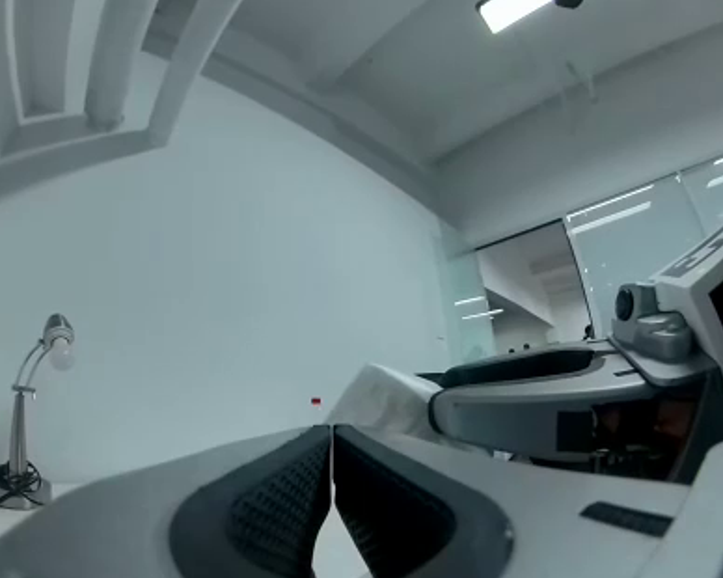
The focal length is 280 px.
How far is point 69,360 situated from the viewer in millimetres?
328

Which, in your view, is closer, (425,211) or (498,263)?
(425,211)

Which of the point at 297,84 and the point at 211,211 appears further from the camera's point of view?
the point at 297,84

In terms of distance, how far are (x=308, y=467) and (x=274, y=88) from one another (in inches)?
80.82

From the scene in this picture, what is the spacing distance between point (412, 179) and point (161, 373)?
2.497 meters

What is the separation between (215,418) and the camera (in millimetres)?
753

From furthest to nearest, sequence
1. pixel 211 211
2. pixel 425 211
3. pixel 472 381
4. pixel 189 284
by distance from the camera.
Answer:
pixel 425 211
pixel 211 211
pixel 189 284
pixel 472 381

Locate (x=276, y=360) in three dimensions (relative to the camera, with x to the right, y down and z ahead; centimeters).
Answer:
(-30.3, 26.1, 96.5)

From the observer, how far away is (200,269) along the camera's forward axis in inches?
33.07

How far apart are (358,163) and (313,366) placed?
1297 millimetres

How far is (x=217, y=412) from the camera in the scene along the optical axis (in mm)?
762

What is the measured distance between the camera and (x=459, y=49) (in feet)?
6.087

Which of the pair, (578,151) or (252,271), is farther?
(578,151)

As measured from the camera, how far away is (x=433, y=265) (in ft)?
6.828

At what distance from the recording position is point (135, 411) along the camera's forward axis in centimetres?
59.3

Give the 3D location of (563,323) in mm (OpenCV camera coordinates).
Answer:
(3549, 593, 4444)

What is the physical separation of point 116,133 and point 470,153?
3.045 metres

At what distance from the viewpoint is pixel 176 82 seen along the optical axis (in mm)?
621

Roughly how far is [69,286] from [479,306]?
8.690 ft

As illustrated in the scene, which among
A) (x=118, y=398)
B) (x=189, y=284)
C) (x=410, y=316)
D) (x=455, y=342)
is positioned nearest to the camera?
(x=118, y=398)

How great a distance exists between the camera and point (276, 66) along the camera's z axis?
1.594 metres

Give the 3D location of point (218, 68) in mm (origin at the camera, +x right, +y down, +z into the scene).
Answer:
(-784, -1280, 1240)

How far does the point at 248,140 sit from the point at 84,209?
754 mm
